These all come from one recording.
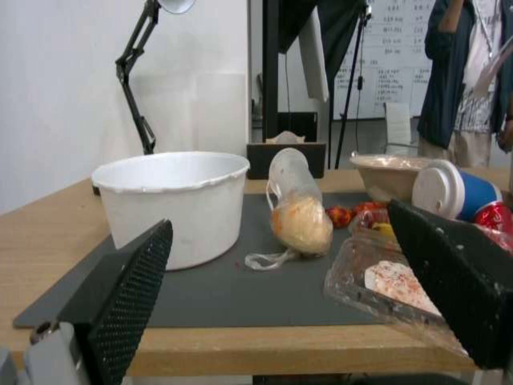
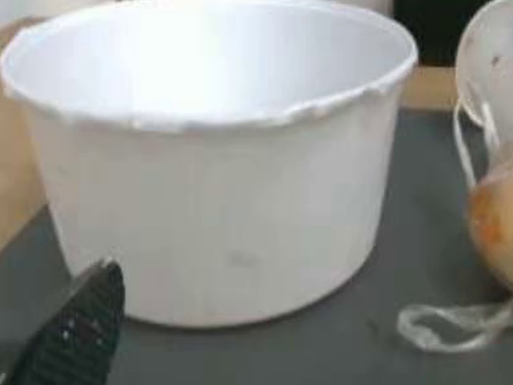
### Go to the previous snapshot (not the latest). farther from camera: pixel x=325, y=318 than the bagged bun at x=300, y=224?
no

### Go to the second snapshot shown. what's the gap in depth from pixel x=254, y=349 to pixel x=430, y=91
Behind pixel x=254, y=349, at a greater camera distance, sits pixel x=430, y=91, by 0.311 meters.

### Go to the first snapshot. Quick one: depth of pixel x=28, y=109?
Pixel x=28, y=109 sits 0.797 meters from the camera.

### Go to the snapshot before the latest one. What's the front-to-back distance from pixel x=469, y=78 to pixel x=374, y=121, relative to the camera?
Compared with pixel x=469, y=78, pixel x=374, y=121 is farther from the lens by 1.324 meters.

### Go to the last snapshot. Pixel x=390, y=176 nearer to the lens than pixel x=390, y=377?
no

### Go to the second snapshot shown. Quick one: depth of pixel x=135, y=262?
The distance between the camera and pixel x=135, y=262 comes out to 0.299 meters.

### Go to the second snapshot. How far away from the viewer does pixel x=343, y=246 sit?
Pixel x=343, y=246 lies at roughly 0.320 meters from the camera.

